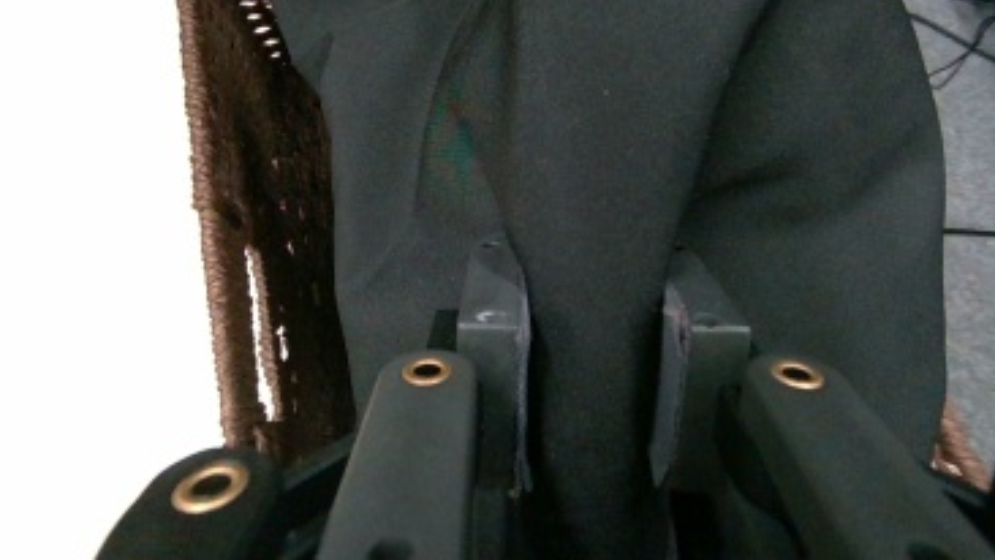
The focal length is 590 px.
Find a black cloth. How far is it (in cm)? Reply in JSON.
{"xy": [629, 91], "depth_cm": 7.8}
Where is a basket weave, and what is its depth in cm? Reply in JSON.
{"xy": [262, 145], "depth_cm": 30.6}
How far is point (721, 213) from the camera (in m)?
0.099
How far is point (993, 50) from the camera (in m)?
1.288
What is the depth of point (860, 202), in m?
0.098
